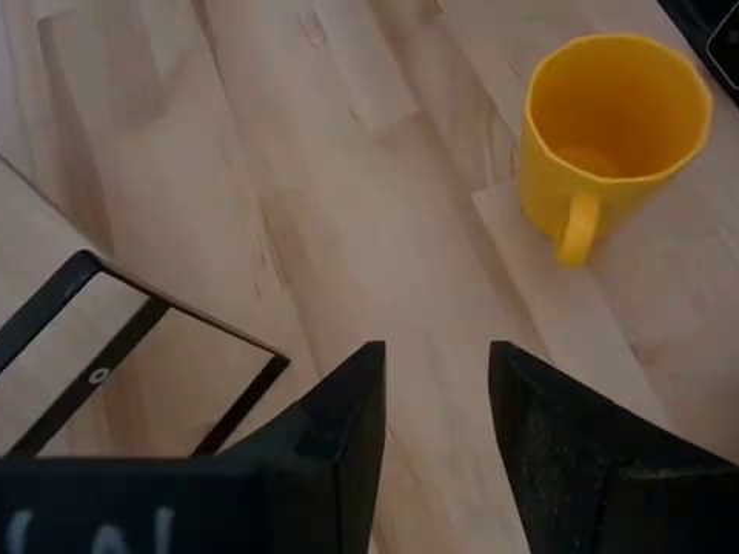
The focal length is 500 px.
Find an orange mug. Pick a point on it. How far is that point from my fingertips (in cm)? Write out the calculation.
Where the fingertips would meet: pixel (447, 368), depth ≈ 11.0 cm
Orange mug: pixel (618, 110), depth ≈ 29.2 cm
Forward = object depth − fingertip depth = 29.2 − 11.0 = 18.2 cm
Right of the fingertips ≈ 11.8 cm
Down from the fingertips ≈ -12.0 cm
Total distance = √(forward² + right² + down²) = √(18.2² + 11.8² + (-12.0)²) = 24.8 cm
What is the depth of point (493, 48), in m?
0.38
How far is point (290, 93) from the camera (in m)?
0.38
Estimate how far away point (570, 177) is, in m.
0.24
